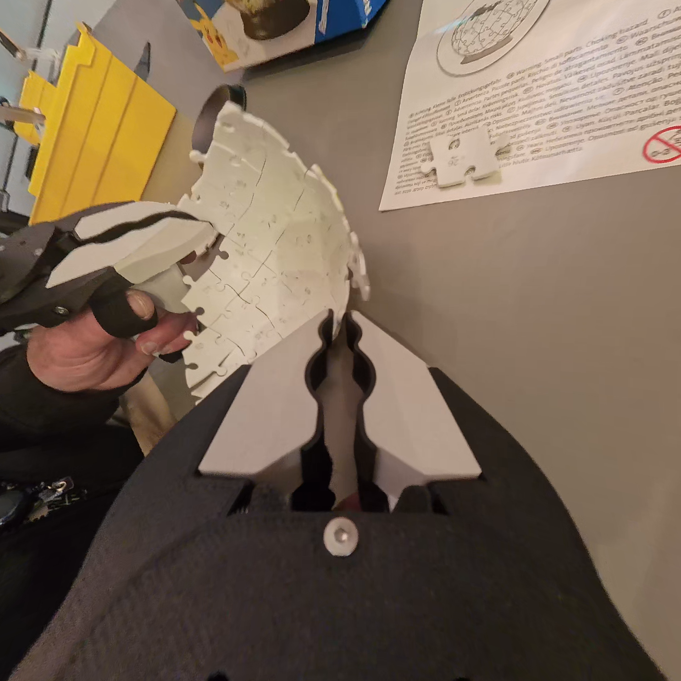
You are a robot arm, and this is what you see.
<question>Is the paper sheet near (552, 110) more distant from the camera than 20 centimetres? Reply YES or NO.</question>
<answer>NO</answer>
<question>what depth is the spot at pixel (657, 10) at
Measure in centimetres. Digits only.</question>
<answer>10.2</answer>
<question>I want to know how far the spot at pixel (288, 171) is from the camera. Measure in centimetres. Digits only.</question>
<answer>13.4</answer>
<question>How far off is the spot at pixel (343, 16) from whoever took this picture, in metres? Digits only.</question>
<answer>0.178</answer>
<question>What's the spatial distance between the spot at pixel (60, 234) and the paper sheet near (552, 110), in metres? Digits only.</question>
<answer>0.279</answer>
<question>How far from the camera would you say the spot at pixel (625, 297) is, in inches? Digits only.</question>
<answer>3.8</answer>
